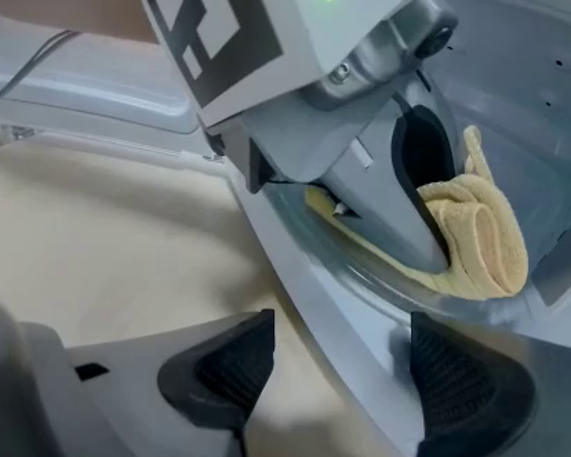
> Is the spot at <461, 203> in front of the spot at <304, 210>, as seen from the camera?
Yes
> Is the spot at <312, 124> in front of the spot at <461, 79>, as seen from the camera?
Yes
> Is the spot at <311, 374> in front of the spot at <333, 181>, as seen from the camera?
No
